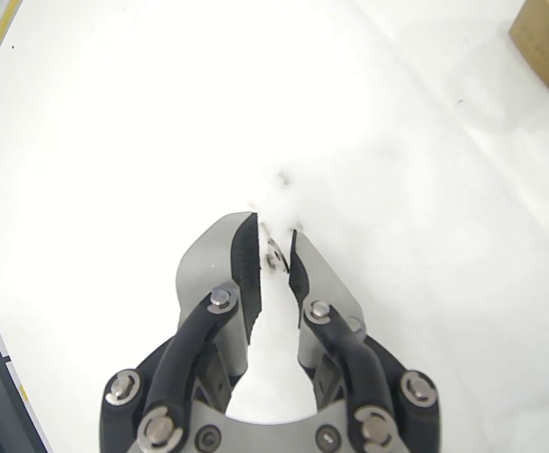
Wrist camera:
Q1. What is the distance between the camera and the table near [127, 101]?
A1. 20.7 centimeters

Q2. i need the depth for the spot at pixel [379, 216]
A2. 13.8 centimeters

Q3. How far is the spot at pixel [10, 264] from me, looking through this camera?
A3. 28.8 centimeters

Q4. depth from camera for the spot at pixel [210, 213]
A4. 17.9 centimeters

